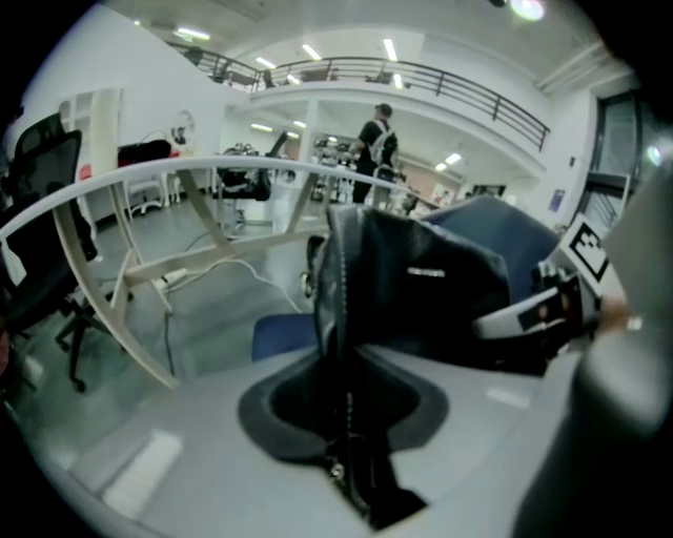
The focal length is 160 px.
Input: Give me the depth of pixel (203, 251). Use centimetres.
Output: 44.3 centimetres from the camera.
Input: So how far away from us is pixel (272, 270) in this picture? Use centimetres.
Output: Approximately 113.9 centimetres.
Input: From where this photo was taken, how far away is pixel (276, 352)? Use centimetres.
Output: About 27.5 centimetres.
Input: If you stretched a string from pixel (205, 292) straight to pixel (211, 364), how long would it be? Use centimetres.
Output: About 47.5 centimetres, straight-line.
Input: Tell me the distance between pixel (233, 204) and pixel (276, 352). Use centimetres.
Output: They're about 184.7 centimetres apart.
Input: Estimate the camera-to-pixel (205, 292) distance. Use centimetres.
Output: Roughly 81.2 centimetres from the viewpoint.
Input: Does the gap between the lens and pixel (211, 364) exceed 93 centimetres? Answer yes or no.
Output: No.
